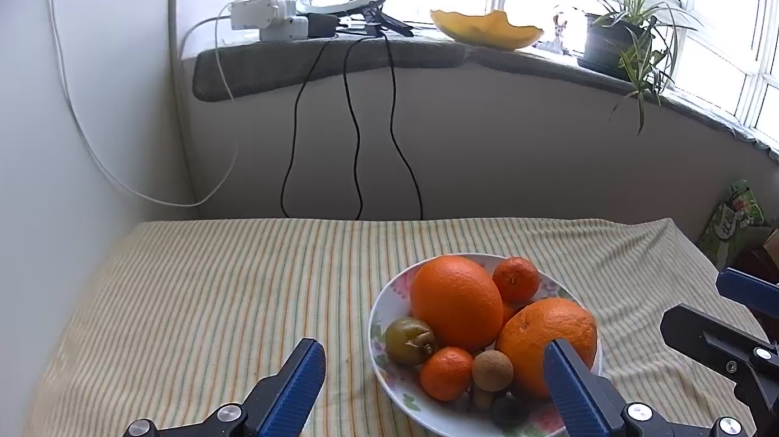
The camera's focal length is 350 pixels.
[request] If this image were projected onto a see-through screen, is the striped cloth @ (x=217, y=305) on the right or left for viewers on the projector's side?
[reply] Left.
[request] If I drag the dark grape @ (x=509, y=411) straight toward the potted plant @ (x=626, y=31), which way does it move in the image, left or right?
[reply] Right.
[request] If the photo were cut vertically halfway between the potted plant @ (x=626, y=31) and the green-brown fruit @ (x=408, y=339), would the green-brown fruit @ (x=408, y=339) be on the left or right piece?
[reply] Left.
